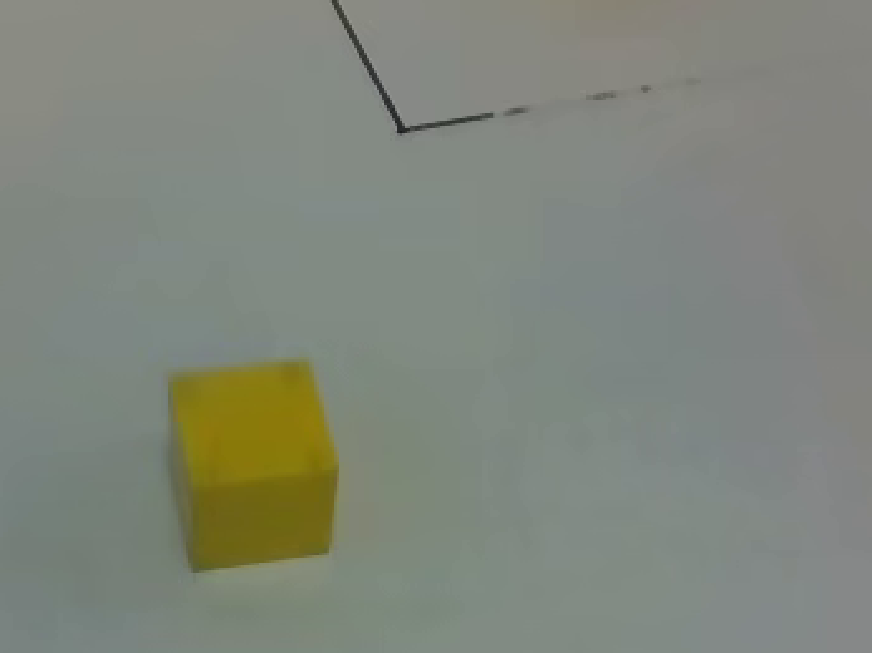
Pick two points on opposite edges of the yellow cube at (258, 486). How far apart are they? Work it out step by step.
Physical span ≈ 5.5 cm
Endpoints: (243, 364), (268, 561)
Span in pixels = √((268 − 243)² + (561 − 364)²) = 199 px
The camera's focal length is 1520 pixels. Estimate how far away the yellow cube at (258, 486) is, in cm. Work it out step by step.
Distance from the camera = focal length × physical span / span in pixels = 1520 × 5.5 / 199 = 42.0 cm
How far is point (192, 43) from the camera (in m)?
0.565
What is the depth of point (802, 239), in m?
0.501
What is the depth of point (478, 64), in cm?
55.7
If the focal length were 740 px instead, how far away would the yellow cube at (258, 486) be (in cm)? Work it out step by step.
Distance from the camera = focal length × physical span / span in pixels = 740 × 5.5 / 199 = 20.5 cm
